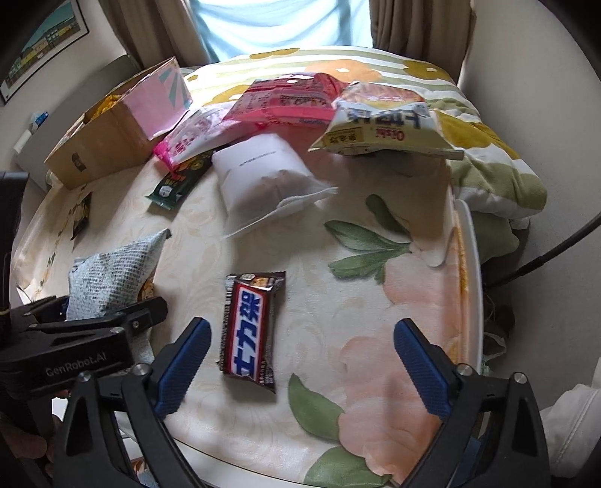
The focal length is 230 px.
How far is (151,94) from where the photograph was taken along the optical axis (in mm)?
203

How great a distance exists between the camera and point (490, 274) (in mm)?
450

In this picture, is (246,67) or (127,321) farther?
(246,67)

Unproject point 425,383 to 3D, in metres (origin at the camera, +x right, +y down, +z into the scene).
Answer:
(0.049, 0.050, 0.071)

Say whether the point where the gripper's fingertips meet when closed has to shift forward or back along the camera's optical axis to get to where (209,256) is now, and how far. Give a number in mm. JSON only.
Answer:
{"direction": "forward", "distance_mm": 34}

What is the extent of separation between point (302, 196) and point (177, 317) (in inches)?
4.81

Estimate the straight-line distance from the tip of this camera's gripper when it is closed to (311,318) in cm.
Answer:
0.8

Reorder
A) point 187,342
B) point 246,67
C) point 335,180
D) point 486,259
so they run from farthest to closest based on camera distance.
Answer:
point 246,67 > point 486,259 > point 335,180 > point 187,342

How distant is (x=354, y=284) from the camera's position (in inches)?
5.61

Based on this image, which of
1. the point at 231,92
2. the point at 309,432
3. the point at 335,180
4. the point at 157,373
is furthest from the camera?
the point at 231,92

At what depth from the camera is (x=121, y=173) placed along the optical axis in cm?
24.6

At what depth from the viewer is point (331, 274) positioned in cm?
14.7

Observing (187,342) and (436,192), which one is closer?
(187,342)

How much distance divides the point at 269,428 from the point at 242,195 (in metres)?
0.15

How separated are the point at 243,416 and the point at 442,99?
0.86 meters

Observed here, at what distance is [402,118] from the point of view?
5.20 inches

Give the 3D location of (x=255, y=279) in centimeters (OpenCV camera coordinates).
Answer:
(-2.8, 1.4, 13.7)

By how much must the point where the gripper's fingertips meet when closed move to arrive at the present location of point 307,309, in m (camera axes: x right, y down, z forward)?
(0.002, -0.004, 0.010)

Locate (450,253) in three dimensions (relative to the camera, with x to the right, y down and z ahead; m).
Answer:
(0.091, -0.002, 0.121)

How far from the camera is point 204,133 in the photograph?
19.9 cm

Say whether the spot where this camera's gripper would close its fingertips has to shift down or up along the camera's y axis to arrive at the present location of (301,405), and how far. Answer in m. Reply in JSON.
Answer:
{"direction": "down", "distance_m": 0.050}

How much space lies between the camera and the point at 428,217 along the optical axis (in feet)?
0.51

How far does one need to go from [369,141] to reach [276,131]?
11.7 centimetres

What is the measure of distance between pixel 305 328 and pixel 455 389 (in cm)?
9.3

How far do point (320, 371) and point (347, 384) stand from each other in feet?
0.06

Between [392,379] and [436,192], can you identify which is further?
[436,192]

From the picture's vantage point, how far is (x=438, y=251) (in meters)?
0.14
